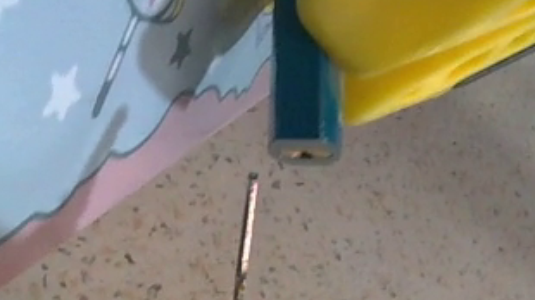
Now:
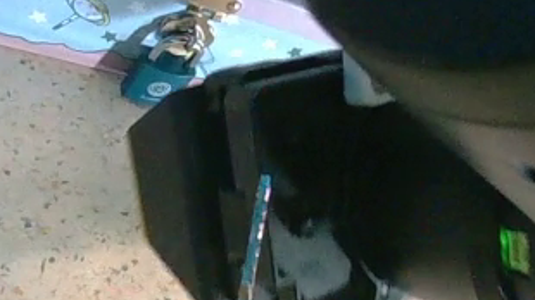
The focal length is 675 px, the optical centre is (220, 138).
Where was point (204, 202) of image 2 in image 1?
out of view
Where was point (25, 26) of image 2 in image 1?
out of view
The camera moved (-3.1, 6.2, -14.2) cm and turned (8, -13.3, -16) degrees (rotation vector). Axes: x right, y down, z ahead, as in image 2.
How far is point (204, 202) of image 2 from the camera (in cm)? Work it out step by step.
Match in image 1: out of view, so can't triangulate
Depth by eye ≈ 16.6 cm
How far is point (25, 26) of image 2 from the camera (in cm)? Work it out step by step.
Match in image 1: out of view, so can't triangulate
Depth by eye ≈ 26.5 cm
